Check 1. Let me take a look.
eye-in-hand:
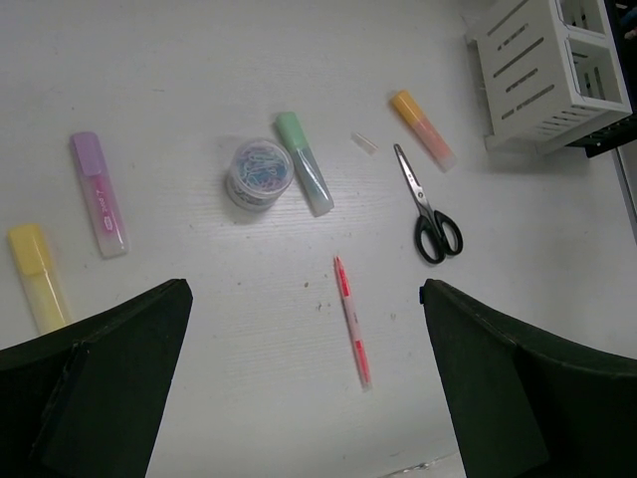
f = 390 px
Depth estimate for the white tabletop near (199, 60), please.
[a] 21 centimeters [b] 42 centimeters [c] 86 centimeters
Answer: b
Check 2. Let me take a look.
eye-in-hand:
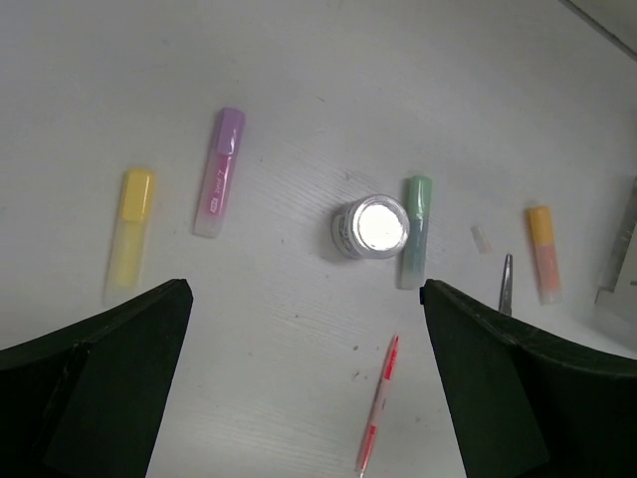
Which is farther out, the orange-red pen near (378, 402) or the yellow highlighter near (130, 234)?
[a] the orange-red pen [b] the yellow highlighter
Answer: a
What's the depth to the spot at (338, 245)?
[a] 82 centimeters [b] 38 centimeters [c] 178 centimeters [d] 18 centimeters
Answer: b
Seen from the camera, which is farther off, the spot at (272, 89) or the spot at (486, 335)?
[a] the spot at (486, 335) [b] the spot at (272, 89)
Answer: b
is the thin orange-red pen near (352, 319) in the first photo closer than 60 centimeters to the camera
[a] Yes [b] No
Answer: a
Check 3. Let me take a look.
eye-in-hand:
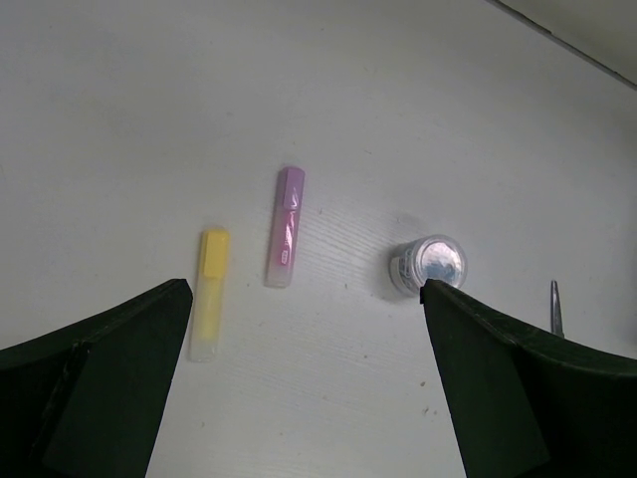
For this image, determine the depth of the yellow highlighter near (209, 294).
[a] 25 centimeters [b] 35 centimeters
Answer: b
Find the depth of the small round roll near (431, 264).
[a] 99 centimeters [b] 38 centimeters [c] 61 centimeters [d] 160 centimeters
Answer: b
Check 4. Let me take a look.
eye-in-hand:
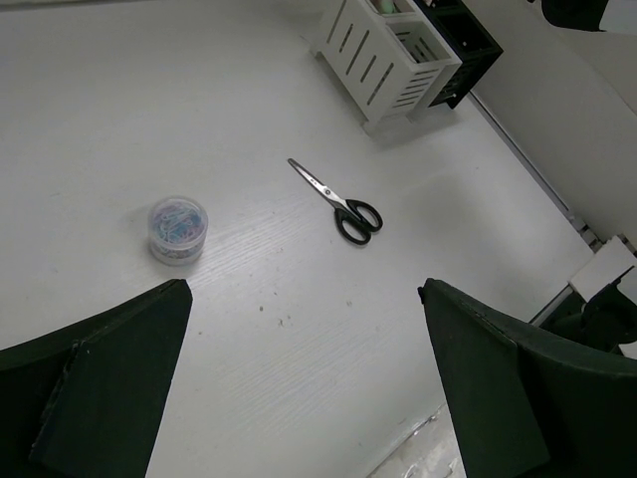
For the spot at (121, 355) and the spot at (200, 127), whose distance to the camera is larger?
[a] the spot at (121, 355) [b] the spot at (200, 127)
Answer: b
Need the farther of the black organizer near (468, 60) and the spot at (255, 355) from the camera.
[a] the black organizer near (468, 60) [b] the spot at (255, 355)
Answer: a
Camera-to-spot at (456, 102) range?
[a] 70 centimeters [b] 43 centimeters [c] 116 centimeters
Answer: a
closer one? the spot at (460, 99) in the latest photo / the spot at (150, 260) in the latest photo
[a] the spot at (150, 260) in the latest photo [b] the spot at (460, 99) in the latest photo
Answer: a
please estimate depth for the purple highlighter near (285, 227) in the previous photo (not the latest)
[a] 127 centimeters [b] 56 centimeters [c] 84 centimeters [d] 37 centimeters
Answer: d
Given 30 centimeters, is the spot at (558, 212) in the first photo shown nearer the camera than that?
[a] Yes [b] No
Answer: b
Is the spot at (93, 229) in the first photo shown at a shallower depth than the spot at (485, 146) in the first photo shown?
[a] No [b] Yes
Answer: b
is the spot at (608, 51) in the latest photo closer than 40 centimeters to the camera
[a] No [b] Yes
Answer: a
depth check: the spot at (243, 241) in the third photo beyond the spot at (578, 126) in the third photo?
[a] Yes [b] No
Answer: b
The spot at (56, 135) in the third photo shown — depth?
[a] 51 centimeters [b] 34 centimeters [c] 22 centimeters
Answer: b
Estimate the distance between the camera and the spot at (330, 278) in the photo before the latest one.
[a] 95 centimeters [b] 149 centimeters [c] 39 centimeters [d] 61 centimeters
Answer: c
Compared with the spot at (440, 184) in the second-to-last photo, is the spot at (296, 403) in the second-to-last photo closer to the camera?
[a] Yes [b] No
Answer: a
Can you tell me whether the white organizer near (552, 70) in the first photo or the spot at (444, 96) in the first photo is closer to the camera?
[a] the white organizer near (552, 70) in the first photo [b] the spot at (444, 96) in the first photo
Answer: a
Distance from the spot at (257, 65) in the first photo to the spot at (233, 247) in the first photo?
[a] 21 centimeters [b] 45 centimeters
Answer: a
